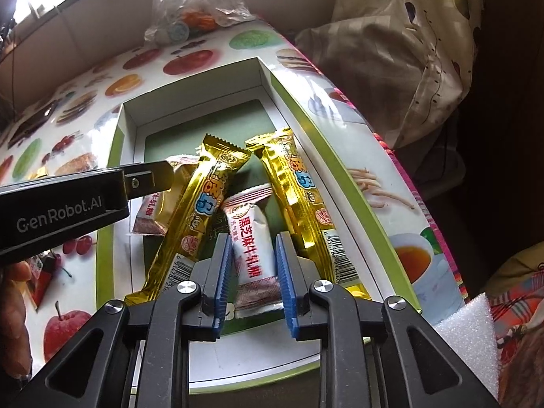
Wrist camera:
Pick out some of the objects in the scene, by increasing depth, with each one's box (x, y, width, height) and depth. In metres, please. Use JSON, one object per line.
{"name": "gold snack packet", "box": [246, 128, 124, 170], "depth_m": 0.119}
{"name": "gold snack packet", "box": [125, 134, 126, 171], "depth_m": 0.161}

